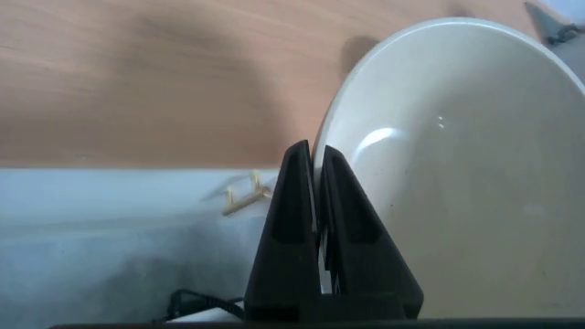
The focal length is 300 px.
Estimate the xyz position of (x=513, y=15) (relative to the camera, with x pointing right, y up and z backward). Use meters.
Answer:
(0.483, 0.335, -0.644)

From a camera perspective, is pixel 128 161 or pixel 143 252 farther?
pixel 143 252

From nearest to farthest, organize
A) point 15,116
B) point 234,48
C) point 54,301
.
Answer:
point 15,116, point 234,48, point 54,301

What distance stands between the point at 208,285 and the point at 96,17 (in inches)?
34.37

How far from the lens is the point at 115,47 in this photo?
198 millimetres

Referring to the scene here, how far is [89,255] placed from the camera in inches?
30.60

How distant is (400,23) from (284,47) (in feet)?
0.683

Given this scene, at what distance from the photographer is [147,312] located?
32.28 inches

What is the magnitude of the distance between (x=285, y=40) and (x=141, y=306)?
0.841 metres

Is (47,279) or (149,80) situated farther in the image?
(47,279)

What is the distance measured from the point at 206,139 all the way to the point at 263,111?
0.055m

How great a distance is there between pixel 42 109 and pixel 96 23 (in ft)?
0.232

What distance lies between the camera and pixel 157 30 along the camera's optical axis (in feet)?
0.712

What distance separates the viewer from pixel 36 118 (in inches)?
6.50

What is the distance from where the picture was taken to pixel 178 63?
217 mm

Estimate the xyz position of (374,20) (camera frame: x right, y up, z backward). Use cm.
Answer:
(10.0, 18.1, -36.1)

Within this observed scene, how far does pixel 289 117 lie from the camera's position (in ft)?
0.838

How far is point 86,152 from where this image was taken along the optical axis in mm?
178

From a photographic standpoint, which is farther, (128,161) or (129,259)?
(129,259)

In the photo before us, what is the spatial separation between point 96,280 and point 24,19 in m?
0.790

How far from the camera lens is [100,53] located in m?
0.192

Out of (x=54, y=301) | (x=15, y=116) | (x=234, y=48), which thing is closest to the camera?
(x=15, y=116)

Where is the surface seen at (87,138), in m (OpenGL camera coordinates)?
(-0.123, 0.018, -0.177)
